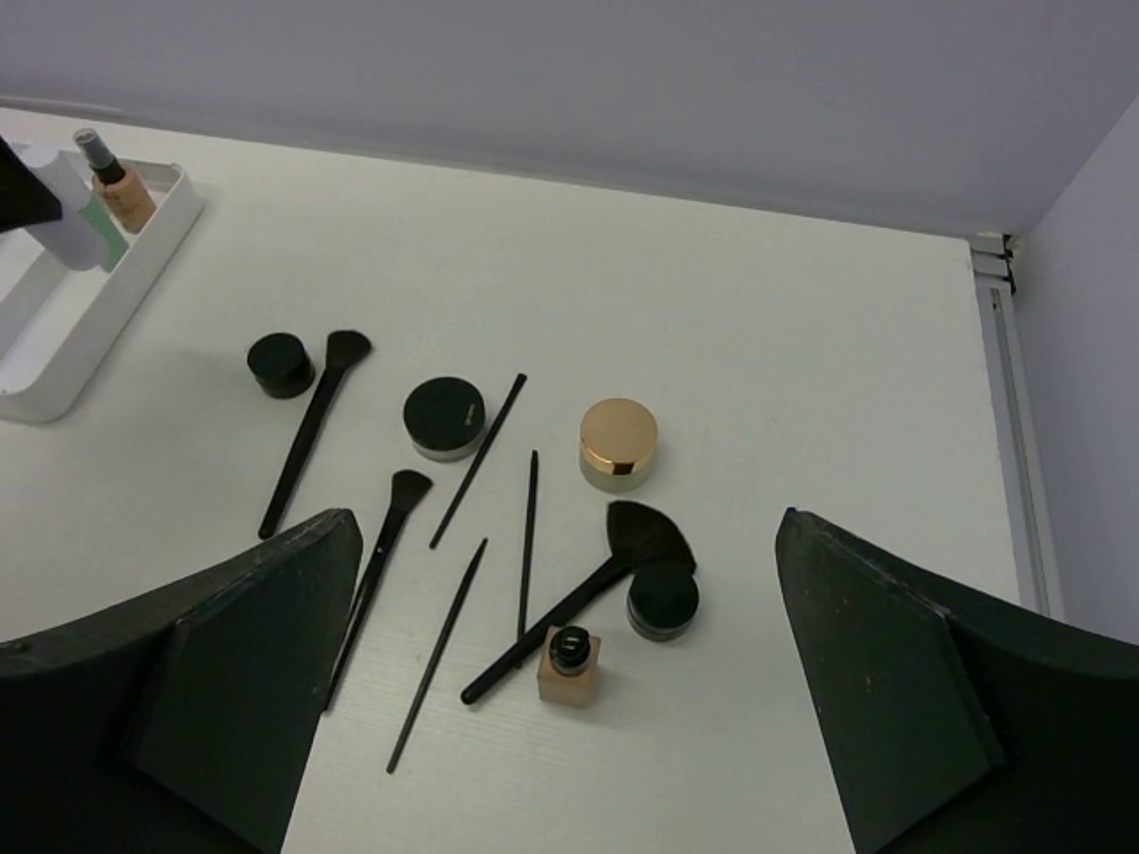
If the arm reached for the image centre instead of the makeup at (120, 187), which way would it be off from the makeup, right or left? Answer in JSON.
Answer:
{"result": "right"}
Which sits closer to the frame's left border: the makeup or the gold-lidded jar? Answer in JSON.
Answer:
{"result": "the makeup"}
